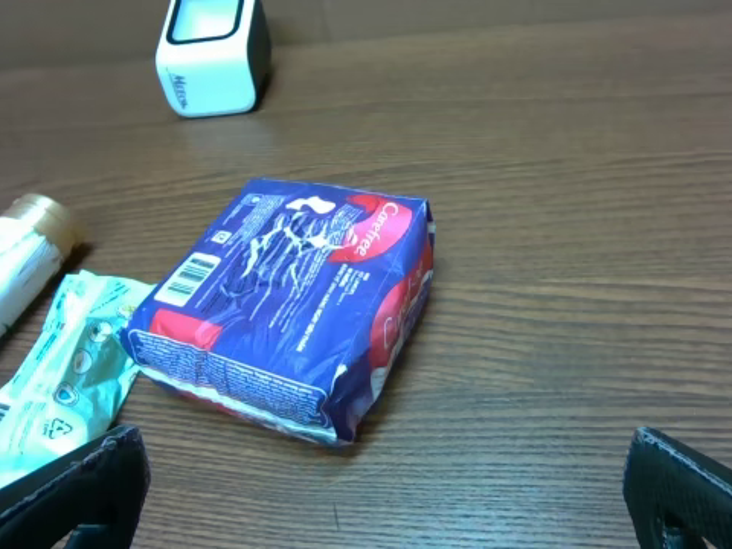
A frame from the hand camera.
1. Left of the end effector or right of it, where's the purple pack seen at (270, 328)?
Compared with the jaws, the purple pack seen at (270, 328) is off to the left.
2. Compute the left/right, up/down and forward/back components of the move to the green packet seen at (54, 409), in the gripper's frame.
In the end effector's frame, the offset from the fingertips to the green packet seen at (54, 409) is 6.1 in to the left, 3.3 in down and 4.4 in forward.
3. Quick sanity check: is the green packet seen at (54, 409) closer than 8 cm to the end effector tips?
No.
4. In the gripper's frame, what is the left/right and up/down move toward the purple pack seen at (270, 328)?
In gripper coordinates, pointing the fingers straight at the purple pack seen at (270, 328) calls for a shift of 1.9 in to the left and 1.6 in down.
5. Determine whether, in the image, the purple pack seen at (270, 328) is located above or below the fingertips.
The purple pack seen at (270, 328) appears above the fingertips in the image.
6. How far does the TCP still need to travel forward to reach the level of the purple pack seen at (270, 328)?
Counting only the direction the gripper points, the purple pack seen at (270, 328) is ahead of the jaw tips by 4.5 in.
